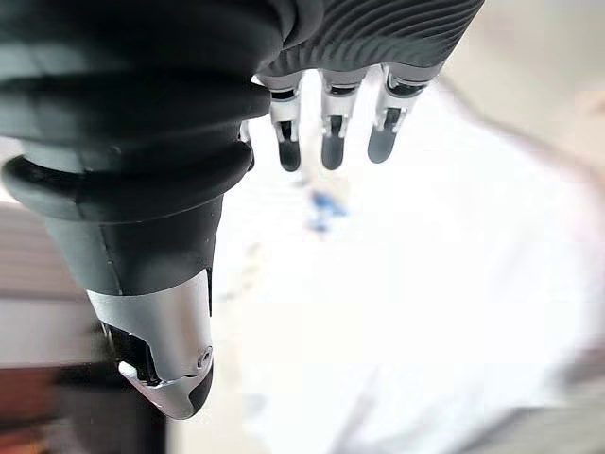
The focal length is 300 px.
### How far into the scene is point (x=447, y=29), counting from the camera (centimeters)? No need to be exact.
8

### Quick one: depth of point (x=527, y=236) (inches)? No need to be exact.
9

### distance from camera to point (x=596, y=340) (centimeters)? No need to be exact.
21

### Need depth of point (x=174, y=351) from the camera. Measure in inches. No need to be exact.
3

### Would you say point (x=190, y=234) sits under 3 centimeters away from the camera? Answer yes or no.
No

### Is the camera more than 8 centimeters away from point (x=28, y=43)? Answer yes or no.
No

